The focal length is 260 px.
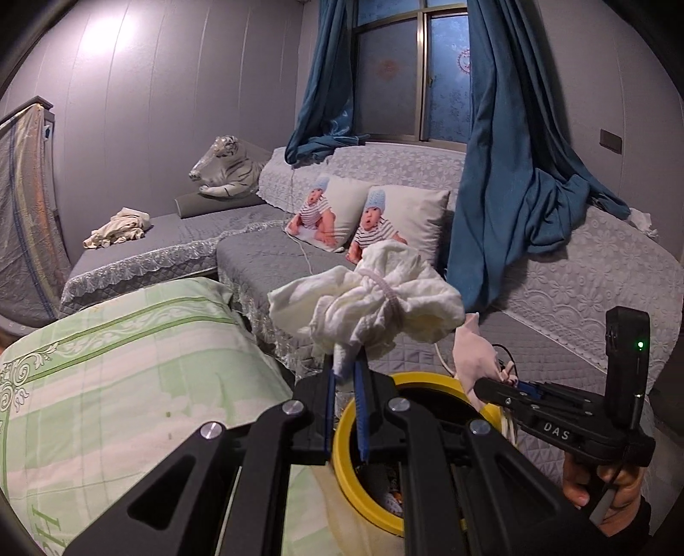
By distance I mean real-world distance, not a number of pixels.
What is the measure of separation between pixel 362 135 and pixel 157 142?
160.9 cm

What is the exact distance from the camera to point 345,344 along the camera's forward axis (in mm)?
108

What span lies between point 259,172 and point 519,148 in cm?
190.0

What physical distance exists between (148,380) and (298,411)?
0.383 m

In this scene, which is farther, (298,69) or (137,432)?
(298,69)

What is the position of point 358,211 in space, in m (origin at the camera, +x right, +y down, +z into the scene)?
(0.071, -0.362, 1.152)

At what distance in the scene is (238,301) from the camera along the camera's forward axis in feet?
3.517

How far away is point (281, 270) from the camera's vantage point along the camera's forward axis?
0.934m

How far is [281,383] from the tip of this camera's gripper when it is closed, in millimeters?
357

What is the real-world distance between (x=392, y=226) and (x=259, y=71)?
6.802 feet

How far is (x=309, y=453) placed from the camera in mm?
65

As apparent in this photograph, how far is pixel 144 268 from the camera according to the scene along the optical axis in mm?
1036

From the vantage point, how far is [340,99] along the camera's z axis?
1.557 m

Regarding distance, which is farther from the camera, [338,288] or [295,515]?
[295,515]

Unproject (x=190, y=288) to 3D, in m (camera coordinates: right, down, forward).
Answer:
(-0.370, -0.007, 0.561)

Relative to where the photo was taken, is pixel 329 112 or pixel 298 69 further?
pixel 298 69

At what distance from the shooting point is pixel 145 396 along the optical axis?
0.284 meters

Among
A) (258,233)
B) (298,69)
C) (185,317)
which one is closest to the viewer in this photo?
(185,317)

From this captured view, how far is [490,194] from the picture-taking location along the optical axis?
790mm

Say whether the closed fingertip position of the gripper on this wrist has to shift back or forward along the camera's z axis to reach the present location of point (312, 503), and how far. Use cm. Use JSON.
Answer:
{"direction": "forward", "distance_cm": 7.6}

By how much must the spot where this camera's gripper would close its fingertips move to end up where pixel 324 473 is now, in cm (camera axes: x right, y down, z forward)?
(-2.1, 17.8, 12.3)

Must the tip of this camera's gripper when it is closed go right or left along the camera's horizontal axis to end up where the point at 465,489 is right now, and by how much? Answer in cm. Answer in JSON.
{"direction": "right", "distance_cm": 3.4}

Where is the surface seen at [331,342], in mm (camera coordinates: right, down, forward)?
(-5, 22, 110)

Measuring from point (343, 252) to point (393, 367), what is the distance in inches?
27.71

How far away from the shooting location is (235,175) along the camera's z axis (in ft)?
5.983

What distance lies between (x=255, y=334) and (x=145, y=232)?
1.251 meters

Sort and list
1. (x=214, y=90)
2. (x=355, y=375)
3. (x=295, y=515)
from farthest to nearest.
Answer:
1. (x=214, y=90)
2. (x=295, y=515)
3. (x=355, y=375)
